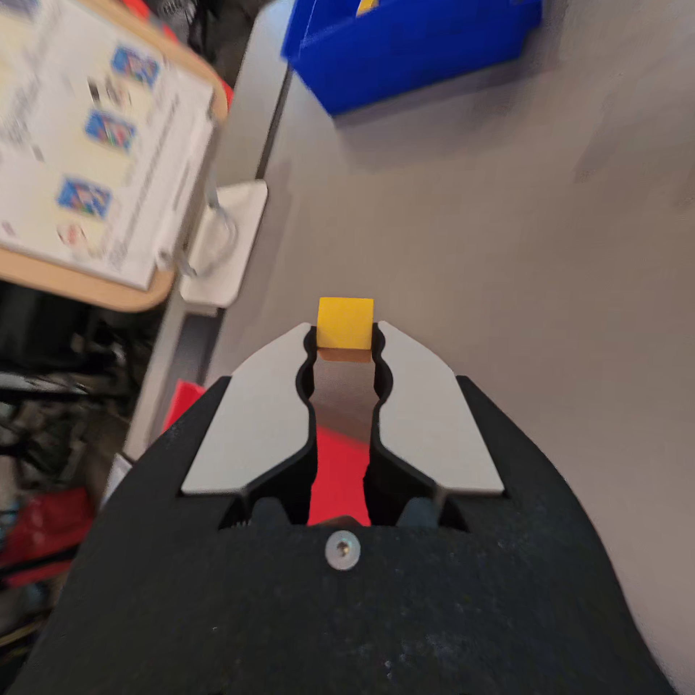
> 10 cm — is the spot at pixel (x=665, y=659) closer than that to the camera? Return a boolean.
false
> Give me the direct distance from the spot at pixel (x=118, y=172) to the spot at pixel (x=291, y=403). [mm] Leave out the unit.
428
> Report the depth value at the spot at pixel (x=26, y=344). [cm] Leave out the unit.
118.6
